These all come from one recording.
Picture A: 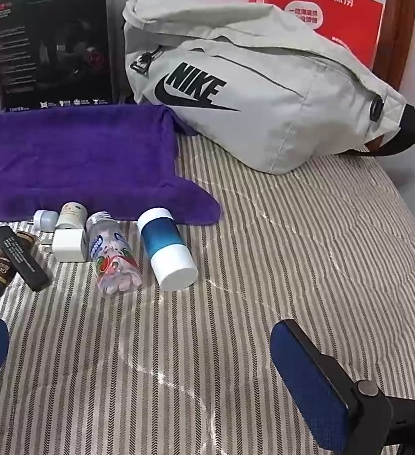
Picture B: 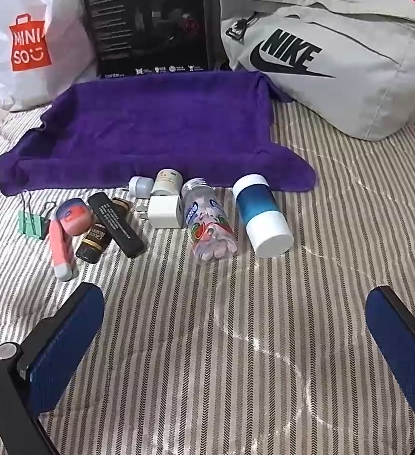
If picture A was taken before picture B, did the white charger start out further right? no
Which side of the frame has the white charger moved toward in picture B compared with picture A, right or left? right
